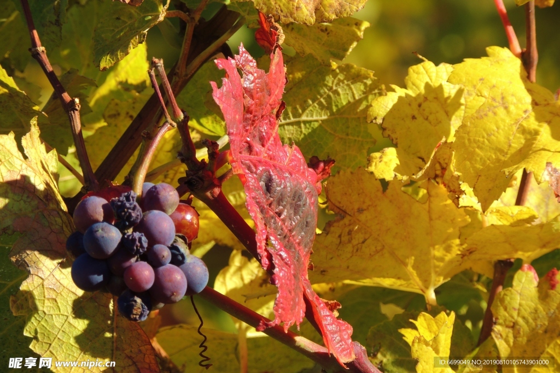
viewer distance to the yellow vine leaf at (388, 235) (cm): 36.2
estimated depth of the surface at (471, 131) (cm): 33.8
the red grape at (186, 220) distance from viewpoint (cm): 29.2
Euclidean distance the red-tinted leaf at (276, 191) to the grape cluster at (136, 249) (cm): 4.8
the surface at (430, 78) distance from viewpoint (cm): 37.7
